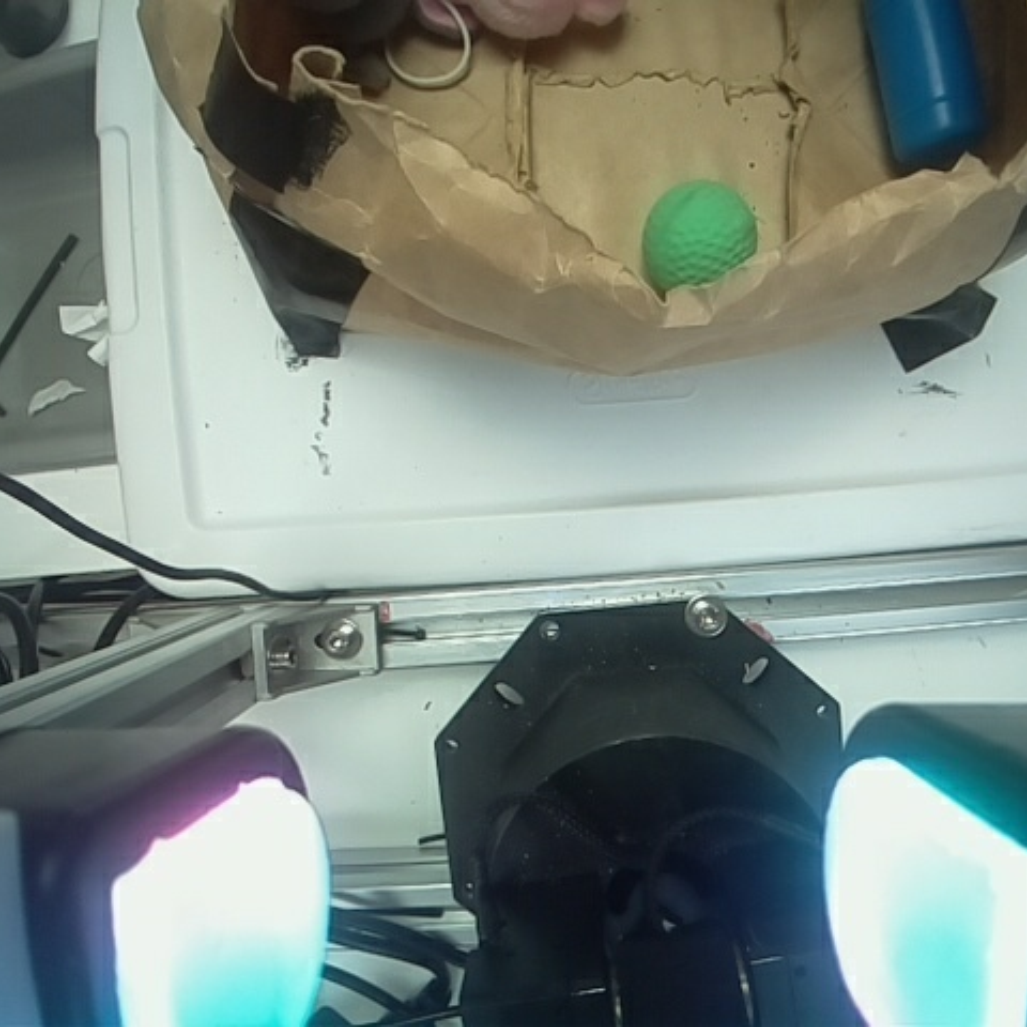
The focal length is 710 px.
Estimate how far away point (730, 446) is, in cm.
28.2
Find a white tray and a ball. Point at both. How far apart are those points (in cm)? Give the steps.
White tray: pixel (649, 471), depth ≈ 28.5 cm
Ball: pixel (700, 232), depth ≈ 26.0 cm
Gap across the image ≈ 8.9 cm
Depth gap = 28.5 − 26.0 = 2.5 cm
Straight-line distance = √(gap across the image² + depth gap²) = √(8.9² + 2.5²) = 9.2 cm
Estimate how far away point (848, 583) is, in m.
0.279
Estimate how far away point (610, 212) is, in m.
0.278
